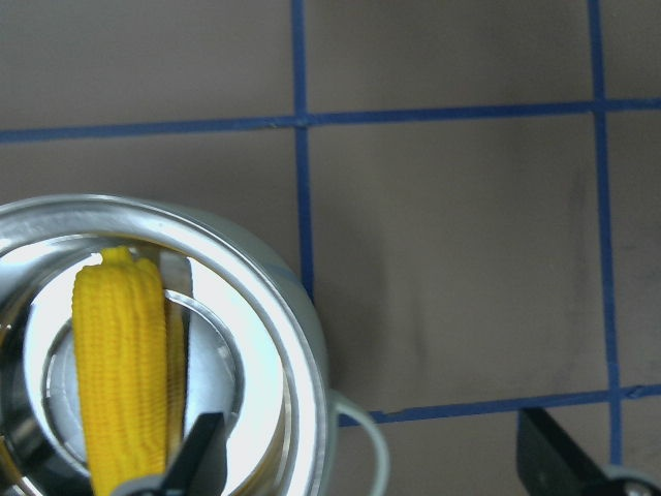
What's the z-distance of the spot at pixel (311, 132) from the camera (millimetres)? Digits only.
372
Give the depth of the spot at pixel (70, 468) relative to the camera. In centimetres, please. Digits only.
32.8
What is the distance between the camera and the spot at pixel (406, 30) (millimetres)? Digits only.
375
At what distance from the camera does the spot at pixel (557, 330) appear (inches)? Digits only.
15.2
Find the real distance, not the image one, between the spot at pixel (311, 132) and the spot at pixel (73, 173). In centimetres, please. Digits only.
18.2
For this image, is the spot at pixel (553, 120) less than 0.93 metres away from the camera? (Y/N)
Y
